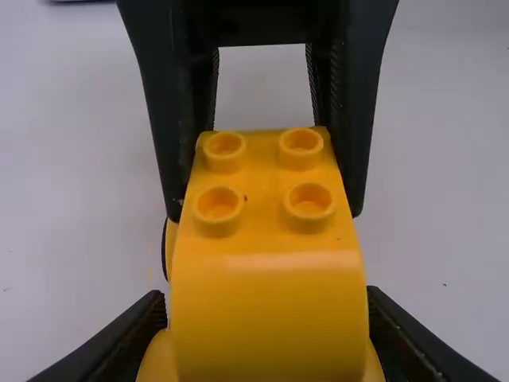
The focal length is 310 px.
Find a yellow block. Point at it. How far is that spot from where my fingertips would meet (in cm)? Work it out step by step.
Where the fingertips would meet: at (262, 306), depth ≈ 9.5 cm
Yellow block: at (269, 304), depth ≈ 5.2 cm
Ahead = object depth − fingertip depth = 5.2 − 9.5 = -4.3 cm
Right of the fingertips ≈ 0.1 cm
Down from the fingertips ≈ -1.6 cm
Straight-line distance = √(ahead² + right² + down²) = √((-4.3)² + 0.1² + (-1.6)²) = 4.6 cm
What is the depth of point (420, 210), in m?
0.14
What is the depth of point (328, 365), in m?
0.05
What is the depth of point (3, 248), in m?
0.13
